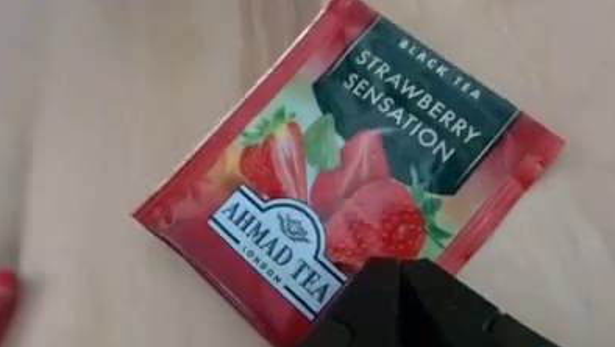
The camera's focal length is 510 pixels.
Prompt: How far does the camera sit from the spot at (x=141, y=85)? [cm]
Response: approximately 15.5 cm

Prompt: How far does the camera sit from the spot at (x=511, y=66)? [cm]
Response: approximately 12.2 cm

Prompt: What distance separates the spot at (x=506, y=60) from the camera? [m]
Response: approximately 0.123 m

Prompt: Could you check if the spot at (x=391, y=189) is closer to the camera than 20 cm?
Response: yes

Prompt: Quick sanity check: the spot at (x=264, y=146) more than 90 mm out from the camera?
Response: yes

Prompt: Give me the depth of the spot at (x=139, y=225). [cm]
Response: approximately 13.6 cm

